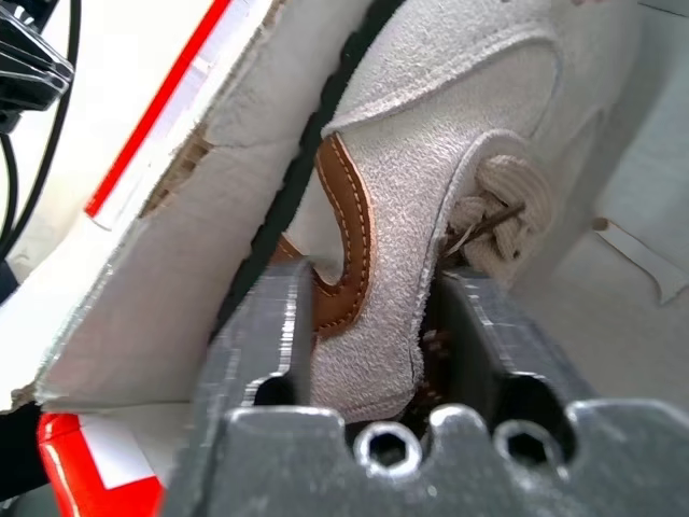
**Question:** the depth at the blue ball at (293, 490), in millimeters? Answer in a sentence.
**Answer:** I don't see the blue ball anywhere in the frame.

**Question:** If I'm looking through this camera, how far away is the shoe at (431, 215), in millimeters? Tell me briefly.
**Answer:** 86 mm or so.

